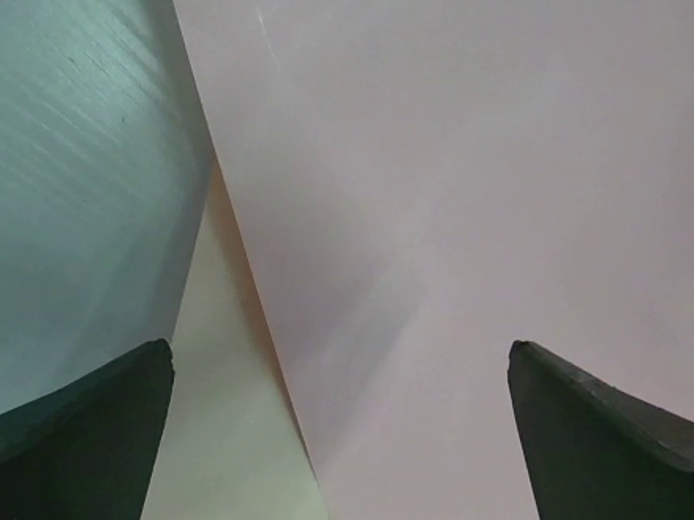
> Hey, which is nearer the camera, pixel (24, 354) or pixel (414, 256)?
pixel (24, 354)
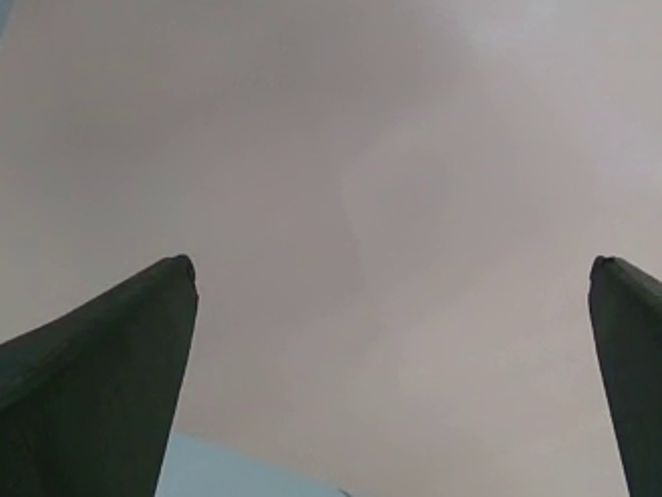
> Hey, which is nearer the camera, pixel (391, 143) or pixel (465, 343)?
pixel (391, 143)
